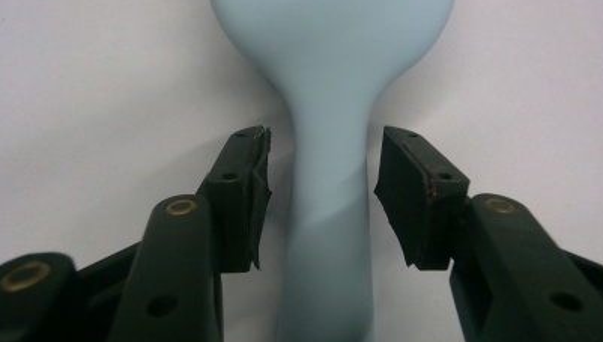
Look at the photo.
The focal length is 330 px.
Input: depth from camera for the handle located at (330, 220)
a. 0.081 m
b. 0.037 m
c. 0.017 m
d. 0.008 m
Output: a. 0.081 m
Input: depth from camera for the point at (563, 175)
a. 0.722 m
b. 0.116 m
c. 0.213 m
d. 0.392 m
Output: b. 0.116 m
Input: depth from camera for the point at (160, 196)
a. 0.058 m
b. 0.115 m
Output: b. 0.115 m
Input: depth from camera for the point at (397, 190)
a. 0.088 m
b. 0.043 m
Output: a. 0.088 m
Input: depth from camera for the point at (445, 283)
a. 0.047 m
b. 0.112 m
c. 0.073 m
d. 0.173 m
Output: b. 0.112 m
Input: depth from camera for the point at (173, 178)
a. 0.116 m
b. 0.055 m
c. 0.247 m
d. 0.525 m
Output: a. 0.116 m
